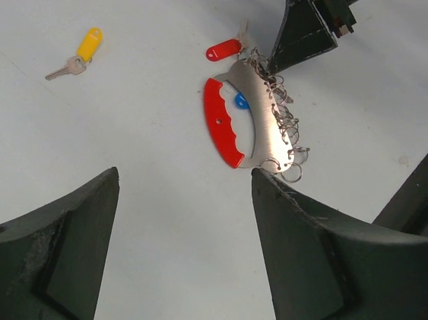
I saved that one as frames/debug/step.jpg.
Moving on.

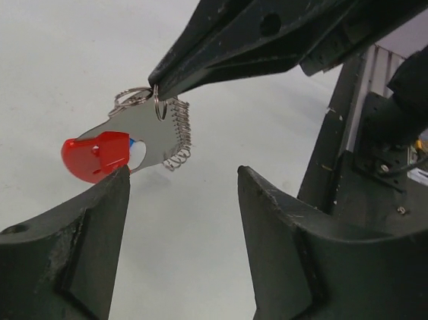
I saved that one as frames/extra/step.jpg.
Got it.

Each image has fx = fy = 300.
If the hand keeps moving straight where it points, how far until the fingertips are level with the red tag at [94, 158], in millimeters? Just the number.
35

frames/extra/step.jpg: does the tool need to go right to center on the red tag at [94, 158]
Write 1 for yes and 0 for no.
0

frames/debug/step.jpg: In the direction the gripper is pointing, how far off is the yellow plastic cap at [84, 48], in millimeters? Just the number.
252

